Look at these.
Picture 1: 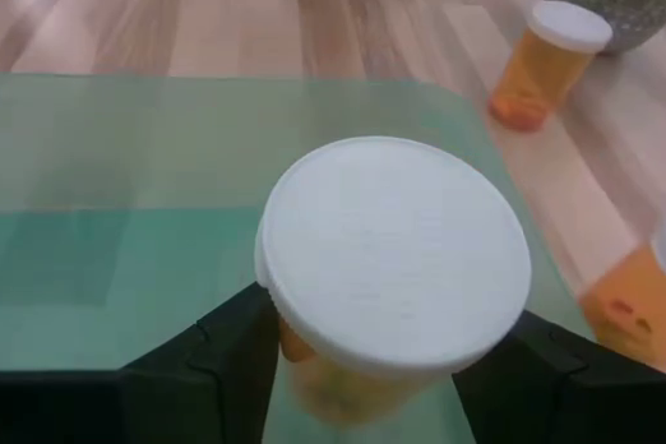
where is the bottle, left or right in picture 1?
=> right
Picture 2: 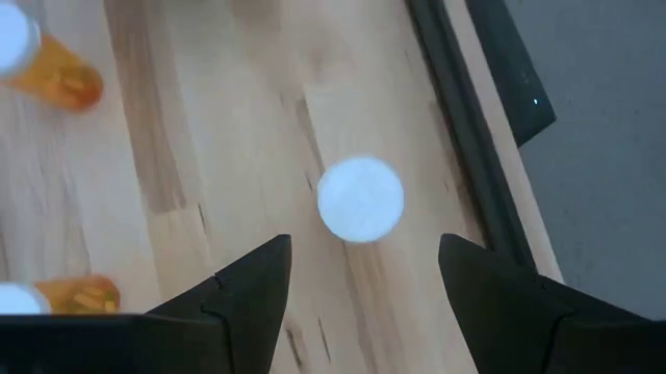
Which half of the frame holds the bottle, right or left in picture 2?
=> left
